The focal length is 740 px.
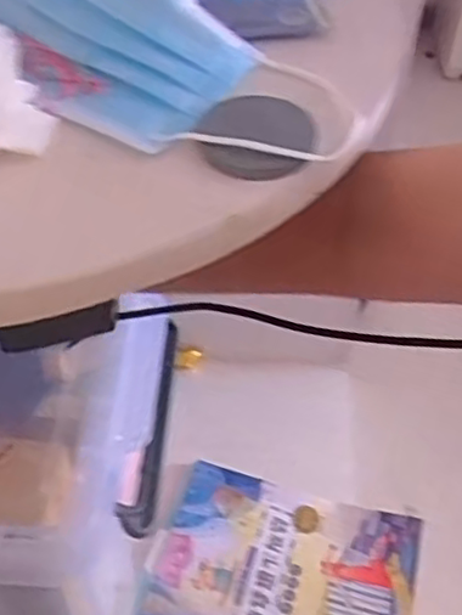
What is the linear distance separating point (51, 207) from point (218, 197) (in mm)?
61

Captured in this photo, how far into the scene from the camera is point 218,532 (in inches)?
25.71

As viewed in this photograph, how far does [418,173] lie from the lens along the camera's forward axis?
0.310 meters

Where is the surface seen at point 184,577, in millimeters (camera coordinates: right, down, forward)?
(-38, 221, 629)

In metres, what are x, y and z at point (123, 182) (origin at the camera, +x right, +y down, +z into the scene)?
(-0.040, -0.047, 0.277)

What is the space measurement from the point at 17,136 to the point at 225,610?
1.515 feet

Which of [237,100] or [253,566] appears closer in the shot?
[237,100]

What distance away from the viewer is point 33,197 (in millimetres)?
269

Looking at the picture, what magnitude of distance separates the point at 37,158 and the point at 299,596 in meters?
0.466

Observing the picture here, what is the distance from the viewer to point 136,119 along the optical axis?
301 millimetres

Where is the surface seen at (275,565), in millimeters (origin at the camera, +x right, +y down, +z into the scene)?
(38, 215, 638)

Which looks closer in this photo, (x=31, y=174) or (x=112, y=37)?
(x=31, y=174)

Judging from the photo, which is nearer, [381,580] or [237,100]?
[237,100]

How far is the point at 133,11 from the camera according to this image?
0.312 meters

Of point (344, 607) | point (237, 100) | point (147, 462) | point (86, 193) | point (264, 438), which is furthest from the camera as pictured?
point (264, 438)

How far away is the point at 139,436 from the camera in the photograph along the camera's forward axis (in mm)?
484

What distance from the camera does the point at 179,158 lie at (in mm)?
283

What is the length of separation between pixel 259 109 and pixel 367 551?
45.7cm

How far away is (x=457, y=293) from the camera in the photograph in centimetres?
32.5

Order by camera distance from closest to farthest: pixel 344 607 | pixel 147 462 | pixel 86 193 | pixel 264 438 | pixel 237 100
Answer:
1. pixel 86 193
2. pixel 237 100
3. pixel 147 462
4. pixel 344 607
5. pixel 264 438

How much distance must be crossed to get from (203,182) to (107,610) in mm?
448

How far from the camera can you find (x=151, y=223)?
0.266 metres

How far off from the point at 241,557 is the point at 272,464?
2.547 ft
